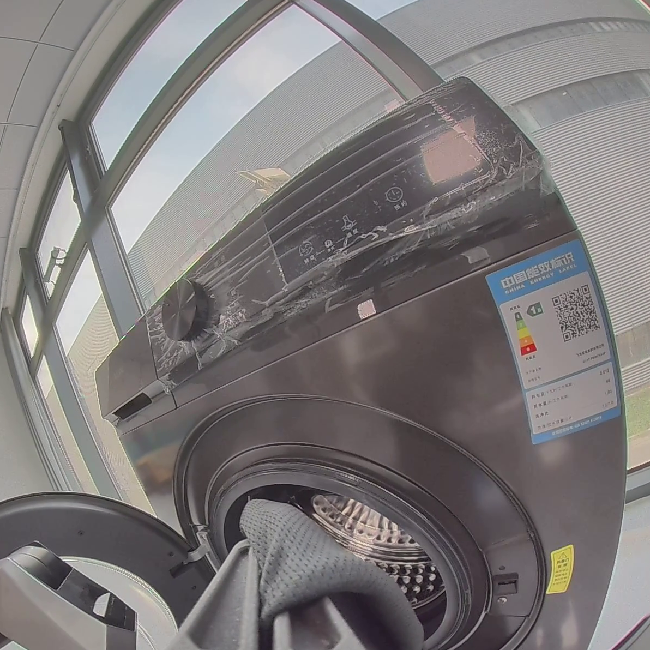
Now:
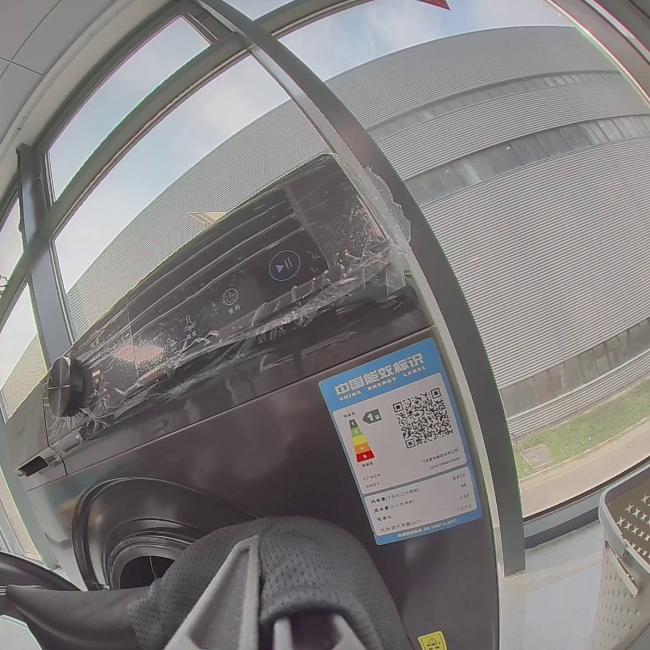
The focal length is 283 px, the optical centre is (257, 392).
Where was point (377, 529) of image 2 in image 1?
[534, 426]
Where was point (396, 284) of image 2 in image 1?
[547, 189]
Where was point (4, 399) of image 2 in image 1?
[71, 366]
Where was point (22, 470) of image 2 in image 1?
[117, 413]
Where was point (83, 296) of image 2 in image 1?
[146, 257]
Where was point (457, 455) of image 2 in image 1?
[603, 350]
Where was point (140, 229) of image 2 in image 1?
[200, 185]
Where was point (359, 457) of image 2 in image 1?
[523, 350]
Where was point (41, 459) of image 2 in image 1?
[145, 396]
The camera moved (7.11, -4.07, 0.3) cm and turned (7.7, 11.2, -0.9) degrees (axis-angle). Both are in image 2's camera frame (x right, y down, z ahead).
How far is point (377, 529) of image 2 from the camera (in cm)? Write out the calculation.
Match in image 1: (534, 426)
Lens distortion: too large to triangulate
Depth by eye: about 15.8 cm
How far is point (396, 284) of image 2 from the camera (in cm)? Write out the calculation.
Match in image 1: (547, 189)
Lens distortion: too large to triangulate
Depth by eye: about 13.1 cm
